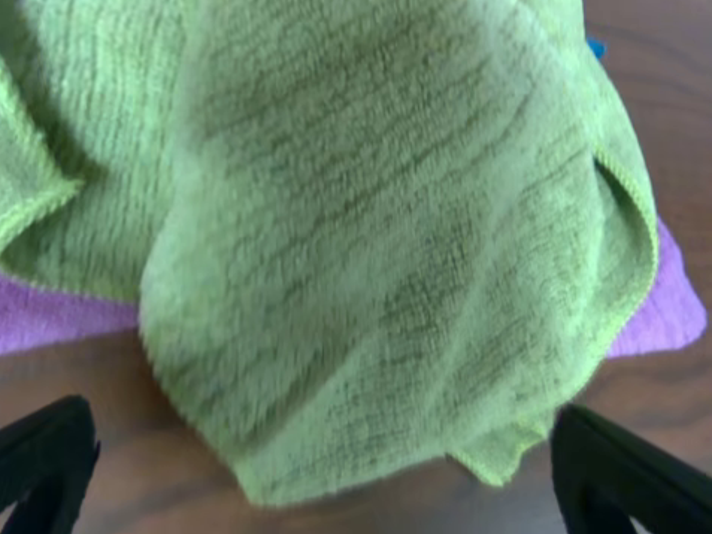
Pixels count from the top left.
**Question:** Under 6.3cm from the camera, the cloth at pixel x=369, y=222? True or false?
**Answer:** False.

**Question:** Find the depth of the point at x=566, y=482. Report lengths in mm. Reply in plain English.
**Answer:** Looking through the camera, the point at x=566, y=482 is about 93mm away.

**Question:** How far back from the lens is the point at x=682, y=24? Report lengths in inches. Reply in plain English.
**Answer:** The point at x=682, y=24 is at a depth of 13.0in.

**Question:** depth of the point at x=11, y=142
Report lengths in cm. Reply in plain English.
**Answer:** The camera is separated from the point at x=11, y=142 by 9.6cm.

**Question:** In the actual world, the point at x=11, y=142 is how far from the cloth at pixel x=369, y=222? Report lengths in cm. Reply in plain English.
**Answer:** From the point at x=11, y=142 to the cloth at pixel x=369, y=222 it is 7.8cm.

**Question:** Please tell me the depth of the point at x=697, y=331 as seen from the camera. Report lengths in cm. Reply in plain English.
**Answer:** Looking through the camera, the point at x=697, y=331 is about 24.0cm away.

